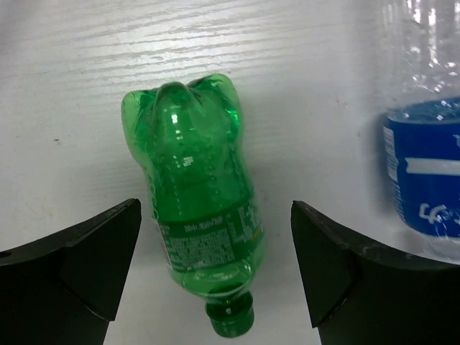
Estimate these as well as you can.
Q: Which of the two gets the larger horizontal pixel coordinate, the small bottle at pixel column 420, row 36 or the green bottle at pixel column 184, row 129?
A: The small bottle.
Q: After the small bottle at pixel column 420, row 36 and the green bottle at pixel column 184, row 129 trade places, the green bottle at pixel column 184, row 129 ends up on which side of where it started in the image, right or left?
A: Right.
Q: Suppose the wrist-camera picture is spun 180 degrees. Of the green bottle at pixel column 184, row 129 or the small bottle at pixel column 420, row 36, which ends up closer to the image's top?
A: The green bottle.
